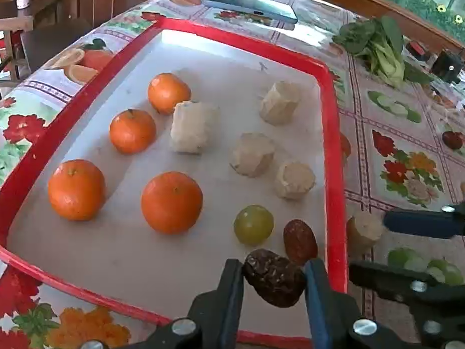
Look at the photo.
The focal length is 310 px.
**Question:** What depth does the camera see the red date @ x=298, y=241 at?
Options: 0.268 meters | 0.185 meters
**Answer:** 0.185 meters

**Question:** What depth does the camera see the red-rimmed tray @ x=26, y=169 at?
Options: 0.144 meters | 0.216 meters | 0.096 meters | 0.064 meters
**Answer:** 0.144 meters

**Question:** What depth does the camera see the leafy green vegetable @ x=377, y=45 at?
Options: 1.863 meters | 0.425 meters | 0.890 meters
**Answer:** 0.425 meters

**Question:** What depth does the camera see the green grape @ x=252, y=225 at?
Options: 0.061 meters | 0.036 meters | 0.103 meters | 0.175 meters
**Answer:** 0.175 meters

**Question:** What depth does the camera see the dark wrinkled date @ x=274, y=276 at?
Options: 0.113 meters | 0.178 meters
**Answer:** 0.113 meters

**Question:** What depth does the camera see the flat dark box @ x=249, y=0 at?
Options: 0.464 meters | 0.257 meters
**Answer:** 0.464 meters

